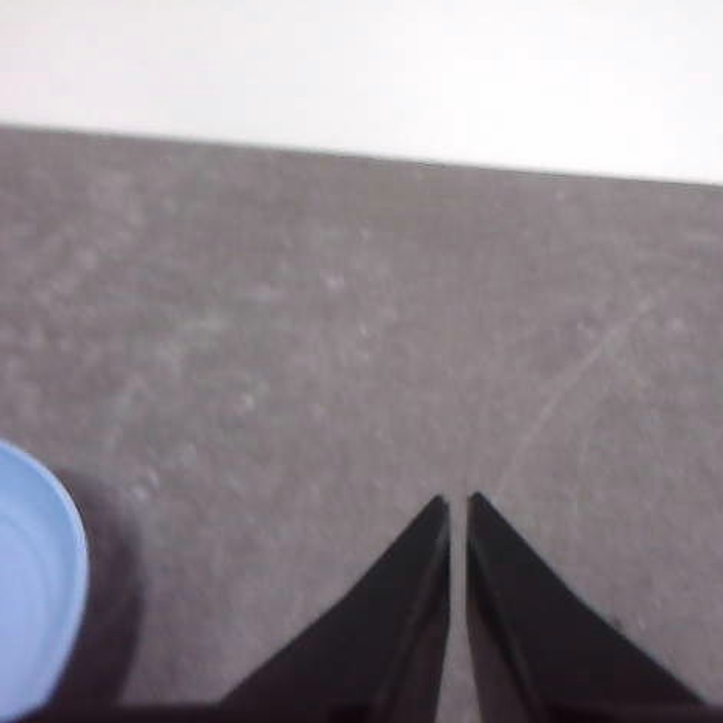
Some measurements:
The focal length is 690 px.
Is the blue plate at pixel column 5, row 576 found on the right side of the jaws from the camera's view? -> Nope
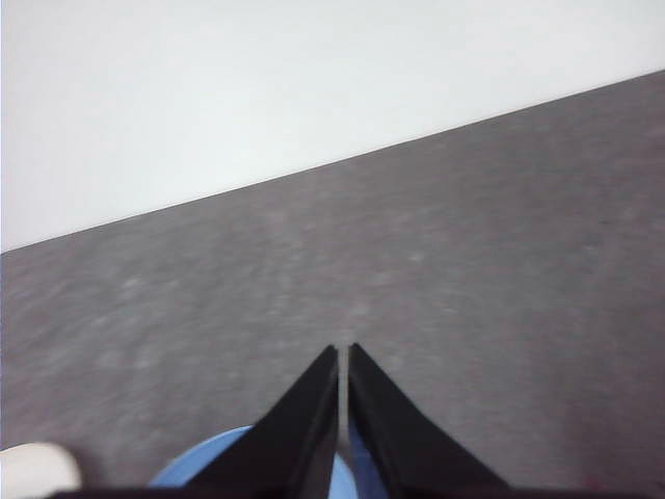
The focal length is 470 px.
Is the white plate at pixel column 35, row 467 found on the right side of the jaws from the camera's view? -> Nope
